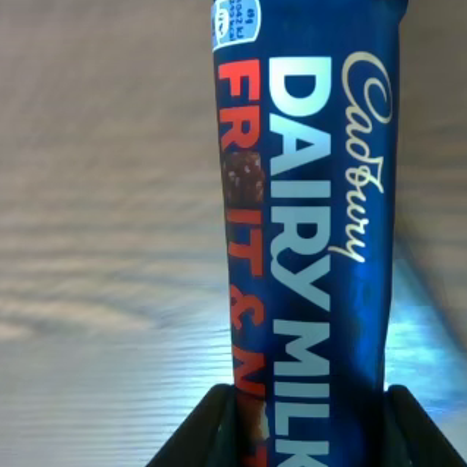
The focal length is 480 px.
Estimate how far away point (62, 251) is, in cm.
21.8
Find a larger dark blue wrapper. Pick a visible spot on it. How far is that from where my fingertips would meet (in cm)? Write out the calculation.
Where the fingertips would meet: pixel (300, 410), depth ≈ 9.5 cm
Larger dark blue wrapper: pixel (306, 31), depth ≈ 7.3 cm
Forward = object depth − fingertip depth = 7.3 − 9.5 = -2.2 cm
Right of the fingertips ≈ 0.1 cm
Down from the fingertips ≈ -6.6 cm
Straight-line distance = √(forward² + right² + down²) = √((-2.2)² + 0.1² + (-6.6)²) = 7.0 cm
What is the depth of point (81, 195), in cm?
21.4
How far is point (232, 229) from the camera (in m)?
0.081
